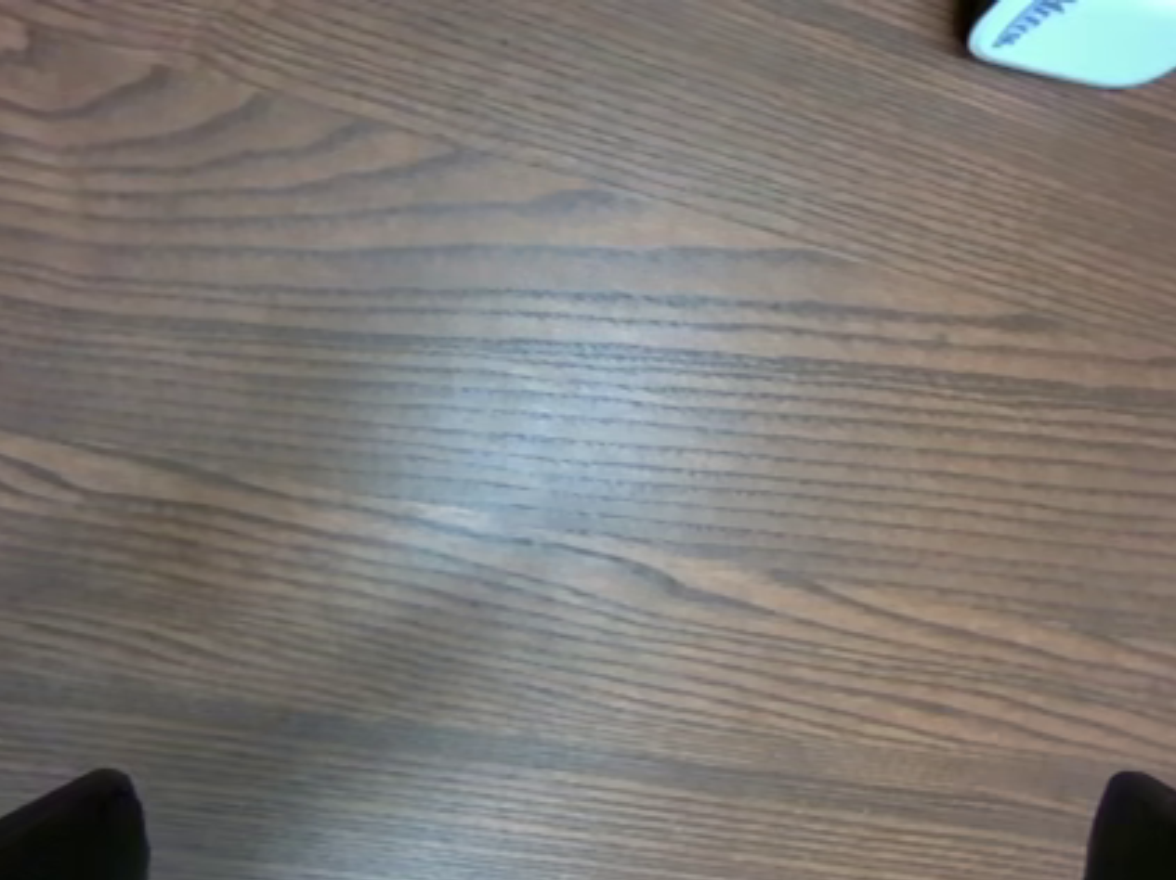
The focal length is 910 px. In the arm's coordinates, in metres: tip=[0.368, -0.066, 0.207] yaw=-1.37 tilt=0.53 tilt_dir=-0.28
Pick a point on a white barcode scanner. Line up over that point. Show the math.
White barcode scanner: at (1107, 43)
Spot straight below the gripper: (428, 606)
Offset right in the picture ≈ 0.239 m
Offset up in the picture ≈ 0.206 m
Picture right, in the arm's axes = (cos(yaw), sin(yaw)) = (cos(-1.37), sin(-1.37)) = (0.199, -0.980)
Picture up, in the arm's axes = (-sin(yaw), cos(yaw)) = (0.980, 0.199)
Move = offset right × picture right + offset up × picture up = 0.239 × (0.199, -0.980) + 0.206 × (0.980, 0.199) = (0.249, -0.193) m
Target = tip + move = (0.368, -0.066) + (0.249, -0.193) = (0.617, -0.259) m
Length of the move = √(0.249² + (-0.193)²) = 0.315 m
Lined up already (within 0.02 m)? 0.315 ≥ 0.02, so no
